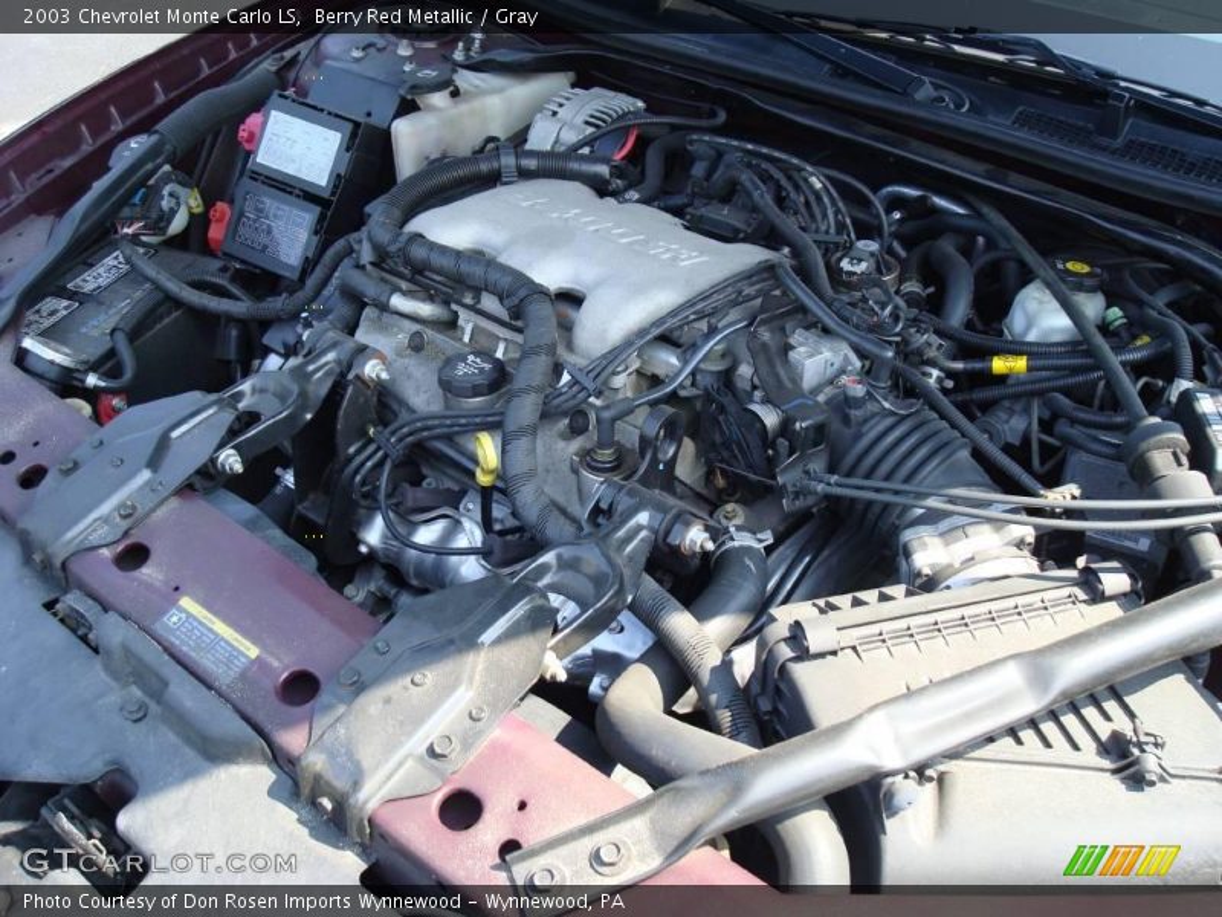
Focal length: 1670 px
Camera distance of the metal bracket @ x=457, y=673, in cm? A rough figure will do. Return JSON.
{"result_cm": 128}
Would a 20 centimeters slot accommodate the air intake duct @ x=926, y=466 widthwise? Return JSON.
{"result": true}
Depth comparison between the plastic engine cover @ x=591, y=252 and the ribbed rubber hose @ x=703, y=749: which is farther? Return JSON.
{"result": "plastic engine cover"}
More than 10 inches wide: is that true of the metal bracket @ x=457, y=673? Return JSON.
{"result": false}
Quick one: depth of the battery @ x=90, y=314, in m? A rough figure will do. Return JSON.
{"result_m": 1.80}
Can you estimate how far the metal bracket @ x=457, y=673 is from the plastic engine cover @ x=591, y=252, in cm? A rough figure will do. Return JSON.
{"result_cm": 50}
